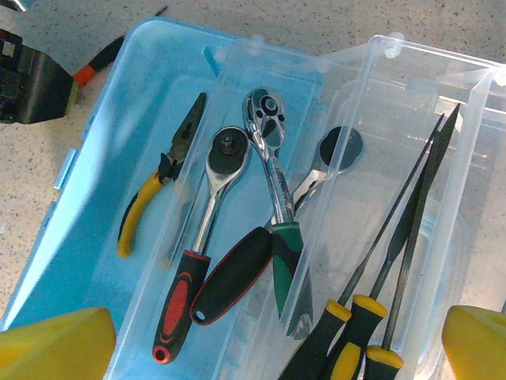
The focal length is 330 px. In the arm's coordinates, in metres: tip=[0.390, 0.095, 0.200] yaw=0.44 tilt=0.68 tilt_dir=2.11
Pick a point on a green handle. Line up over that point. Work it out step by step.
Green handle: pixel (283, 258)
Going straight down, the gripper lands at: (290, 300)
Offset right in the picture ~ -0.004 m
Offset up in the picture ~ 0.023 m
Picture right, in the arm's axes = (cos(yaw), sin(yaw)) = (cos(0.44), sin(0.44)) = (0.905, 0.426)
Picture up, in the arm's axes = (-sin(yaw), cos(yaw)) = (-0.426, 0.905)
Move = offset right * picture right + offset up * picture up = -0.004 * (0.905, 0.426) + 0.023 * (-0.426, 0.905) = (-0.013, 0.019) m
Goal = tip + move = (0.390, 0.095) + (-0.013, 0.019) = (0.377, 0.114) m
Distance to move = sqrt((-0.013)**2 + 0.019**2) = 0.023 m
Lined up before the move (within 0.02 m)? 0.023 >= 0.02, so no
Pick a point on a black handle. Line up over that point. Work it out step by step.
Black handle: pixel (233, 274)
Going straight down, the gripper lands at: (290, 300)
Offset right in the picture ~ -0.034 m
Offset up in the picture ~ 0.014 m
Picture right, in the arm's axes = (cos(yaw), sin(yaw)) = (cos(0.44), sin(0.44)) = (0.905, 0.426)
Picture up, in the arm's axes = (-sin(yaw), cos(yaw)) = (-0.426, 0.905)
Move = offset right * picture right + offset up * picture up = -0.034 * (0.905, 0.426) + 0.014 * (-0.426, 0.905) = (-0.037, -0.002) m
Goal = tip + move = (0.390, 0.095) + (-0.037, -0.002) = (0.353, 0.093) m
Distance to move = sqrt((-0.037)**2 + (-0.002)**2) = 0.037 m
Lined up before the move (within 0.02 m)? 0.037 >= 0.02, so no
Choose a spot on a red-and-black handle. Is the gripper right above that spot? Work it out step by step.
Red-and-black handle: pixel (174, 308)
Going straight down, the gripper lands at: (290, 300)
Offset right in the picture ~ -0.069 m
Offset up in the picture ~ -0.005 m
Picture right, in the arm's axes = (cos(yaw), sin(yaw)) = (cos(0.44), sin(0.44)) = (0.905, 0.426)
Picture up, in the arm's axes = (-sin(yaw), cos(yaw)) = (-0.426, 0.905)
Move = offset right * picture right + offset up * picture up = -0.069 * (0.905, 0.426) + (-0.005) * (-0.426, 0.905) = (-0.060, -0.034) m
Goal = tip + move = (0.390, 0.095) + (-0.060, -0.034) = (0.330, 0.061) m
Distance to move = sqrt((-0.060)**2 + (-0.034)**2) = 0.069 m
Lined up (within 0.02 m)? 0.069 >= 0.02, so no
